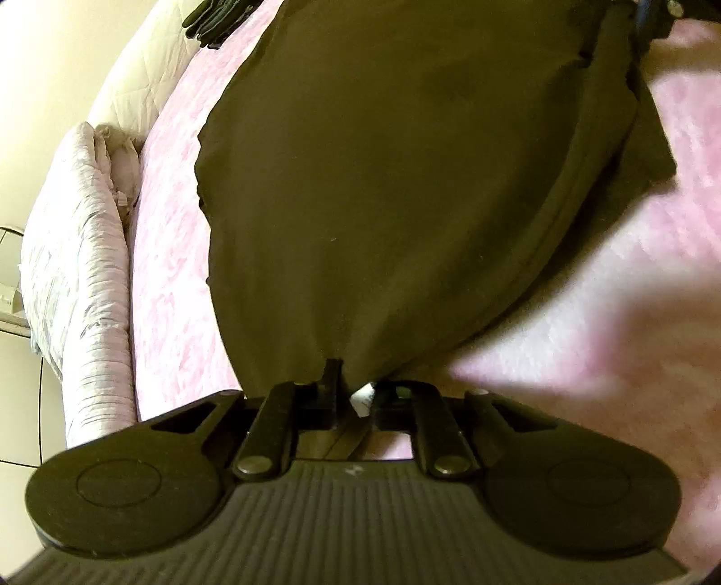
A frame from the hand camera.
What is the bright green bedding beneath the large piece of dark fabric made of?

The bedding is pink and white, not green.

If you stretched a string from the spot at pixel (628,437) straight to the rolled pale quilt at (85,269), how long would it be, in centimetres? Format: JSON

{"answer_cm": 72.0}

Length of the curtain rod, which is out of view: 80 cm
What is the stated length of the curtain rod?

The stated length of the curtain rod is 80 cm.

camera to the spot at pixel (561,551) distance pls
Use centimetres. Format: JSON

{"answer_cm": 3.4}

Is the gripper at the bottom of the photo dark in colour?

Yes, it is dark.

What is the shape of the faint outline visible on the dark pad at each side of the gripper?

The faint outline on each pad is oval.

